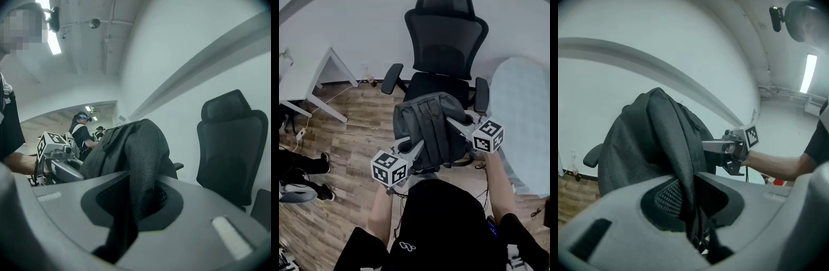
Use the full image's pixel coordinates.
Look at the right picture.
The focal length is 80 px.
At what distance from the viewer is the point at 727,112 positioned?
5.538 feet

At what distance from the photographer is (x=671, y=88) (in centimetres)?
81.8

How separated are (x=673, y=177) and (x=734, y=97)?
1844mm

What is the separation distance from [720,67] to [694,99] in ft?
2.388

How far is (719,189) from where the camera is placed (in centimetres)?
6.5

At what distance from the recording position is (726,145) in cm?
20.1

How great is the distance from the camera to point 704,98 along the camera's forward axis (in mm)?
1173

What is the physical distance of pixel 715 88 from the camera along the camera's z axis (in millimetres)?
1079

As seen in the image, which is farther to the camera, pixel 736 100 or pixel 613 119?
pixel 736 100

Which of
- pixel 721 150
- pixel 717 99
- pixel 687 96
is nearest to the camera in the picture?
pixel 721 150

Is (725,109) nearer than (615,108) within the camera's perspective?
No

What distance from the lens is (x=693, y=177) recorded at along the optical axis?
10.0 cm

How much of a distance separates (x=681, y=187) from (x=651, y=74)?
0.985 metres

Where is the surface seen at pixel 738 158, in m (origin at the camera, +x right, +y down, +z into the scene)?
(0.124, 0.064, 0.204)

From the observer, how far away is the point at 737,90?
5.042 ft

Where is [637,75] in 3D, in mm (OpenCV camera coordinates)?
(-540, -599, 560)

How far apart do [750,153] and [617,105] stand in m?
0.999
